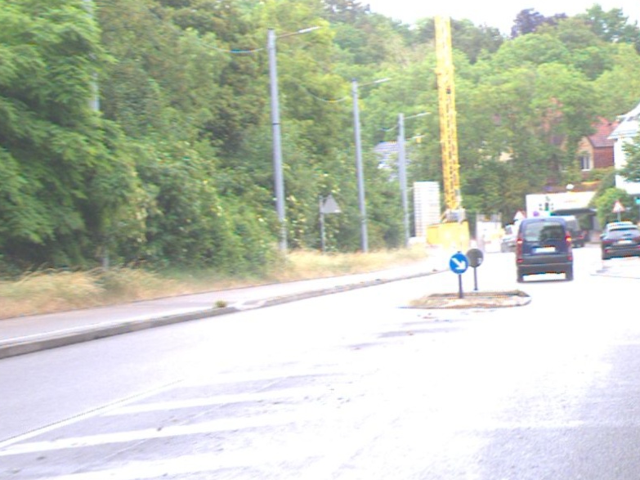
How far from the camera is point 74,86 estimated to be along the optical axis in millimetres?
58074

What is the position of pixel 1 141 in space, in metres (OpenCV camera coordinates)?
(-6.22, -1.93, 55.07)

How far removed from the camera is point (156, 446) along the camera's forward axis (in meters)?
19.5

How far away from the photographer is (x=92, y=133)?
5764 cm

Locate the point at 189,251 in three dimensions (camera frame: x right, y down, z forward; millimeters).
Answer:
(-3491, 305, 74858)

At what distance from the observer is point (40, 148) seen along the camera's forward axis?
57.8 metres

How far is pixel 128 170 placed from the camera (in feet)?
195

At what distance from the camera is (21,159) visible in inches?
2162

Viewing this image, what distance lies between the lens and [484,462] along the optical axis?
714 inches

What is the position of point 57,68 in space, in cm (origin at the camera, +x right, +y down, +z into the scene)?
(-546, -355, 5856)

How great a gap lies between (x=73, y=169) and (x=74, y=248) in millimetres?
1658

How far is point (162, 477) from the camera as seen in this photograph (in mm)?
17205

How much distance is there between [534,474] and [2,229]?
3691 centimetres

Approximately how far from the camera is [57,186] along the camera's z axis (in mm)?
57167
